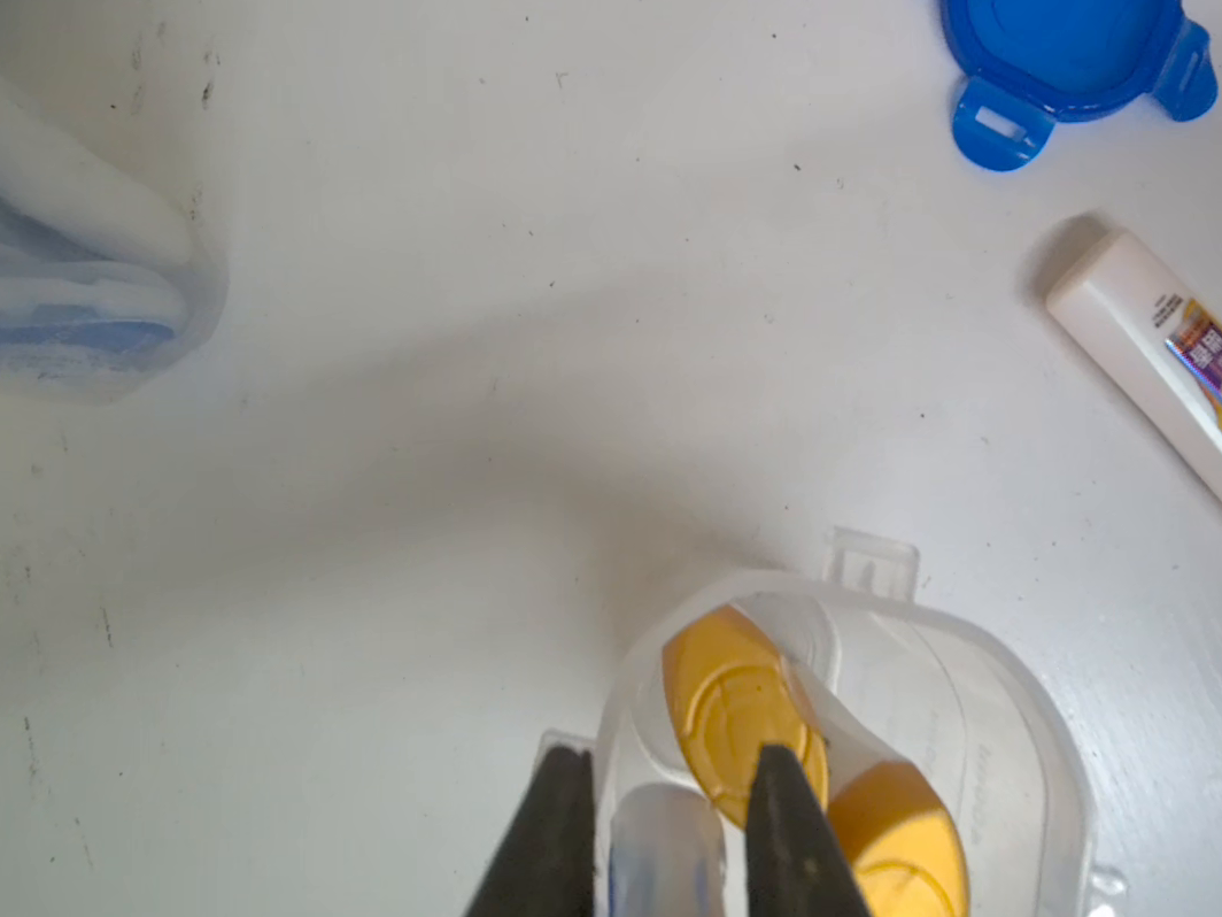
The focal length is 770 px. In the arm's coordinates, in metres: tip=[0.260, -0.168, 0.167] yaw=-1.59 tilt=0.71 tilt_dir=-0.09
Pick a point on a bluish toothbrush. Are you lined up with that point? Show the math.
Bluish toothbrush: at (664, 893)
Going straight down, the gripper lands at: (671, 785)
Error right in the image ≈ -0.002 m
Error up in the image ≈ -0.005 m
Image right, in the arm's axes = (cos(yaw), sin(yaw)) = (cos(-1.59), sin(-1.59)) = (-0.019, -1.000)
Image up, in the arm's axes = (-sin(yaw), cos(yaw)) = (1.000, -0.019)
Move = error right × image right + error up × image up = -0.002 × (-0.019, -1.000) + (-0.005) × (1.000, -0.019) = (-0.005, 0.002) m
Goal = tip + move = (0.260, -0.168) + (-0.005, 0.002) = (0.255, -0.166) m
Length of the move = √((-0.005)² + 0.002²) = 0.005 m
Lined up (within 0.02 m)? 0.005 < 0.02, so yes
